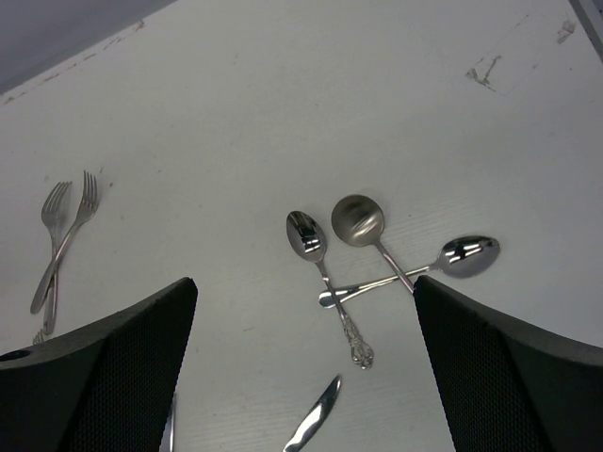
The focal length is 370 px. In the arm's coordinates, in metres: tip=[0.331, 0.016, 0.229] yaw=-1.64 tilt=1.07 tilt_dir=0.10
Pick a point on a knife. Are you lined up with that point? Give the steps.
Knife: at (317, 416)
Going straight down, the gripper lands at: (373, 287)
Gap right in the picture ≈ -0.057 m
Gap up in the picture ≈ -0.122 m
Picture right, in the arm's axes = (cos(yaw), sin(yaw)) = (cos(-1.64), sin(-1.64)) = (-0.069, -0.998)
Picture up, in the arm's axes = (-sin(yaw), cos(yaw)) = (0.998, -0.069)
Move = gap right · picture right + gap up · picture up = -0.057 · (-0.069, -0.998) + (-0.122) · (0.998, -0.069) = (-0.118, 0.065) m
Goal = tip + move = (0.331, 0.016) + (-0.118, 0.065) = (0.213, 0.081) m
Distance to move = √((-0.118)² + 0.065²) = 0.135 m
Lined up (within 0.02 m)? 0.135 ≥ 0.02, so no
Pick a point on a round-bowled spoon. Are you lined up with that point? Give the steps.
Round-bowled spoon: at (356, 217)
Going straight down, the gripper lands at: (373, 287)
Gap right in the picture ≈ -0.011 m
Gap up in the picture ≈ 0.063 m
Picture right, in the arm's axes = (cos(yaw), sin(yaw)) = (cos(-1.64), sin(-1.64)) = (-0.069, -0.998)
Picture up, in the arm's axes = (-sin(yaw), cos(yaw)) = (0.998, -0.069)
Move = gap right · picture right + gap up · picture up = -0.011 · (-0.069, -0.998) + 0.063 · (0.998, -0.069) = (0.064, 0.007) m
Goal = tip + move = (0.331, 0.016) + (0.064, 0.007) = (0.395, 0.023) m
Distance to move = √(0.064² + 0.007²) = 0.064 m
Lined up (within 0.02 m)? 0.064 ≥ 0.02, so no
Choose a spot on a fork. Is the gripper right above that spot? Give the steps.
Fork: at (89, 204)
Going straight down, the gripper lands at: (373, 287)
Gap right in the picture ≈ -0.350 m
Gap up in the picture ≈ 0.102 m
Picture right, in the arm's axes = (cos(yaw), sin(yaw)) = (cos(-1.64), sin(-1.64)) = (-0.069, -0.998)
Picture up, in the arm's axes = (-sin(yaw), cos(yaw)) = (0.998, -0.069)
Move = gap right · picture right + gap up · picture up = -0.350 · (-0.069, -0.998) + 0.102 · (0.998, -0.069) = (0.126, 0.342) m
Goal = tip + move = (0.331, 0.016) + (0.126, 0.342) = (0.457, 0.358) m
Distance to move = √(0.126² + 0.342²) = 0.364 m
Lined up (within 0.02 m)? 0.364 ≥ 0.02, so no
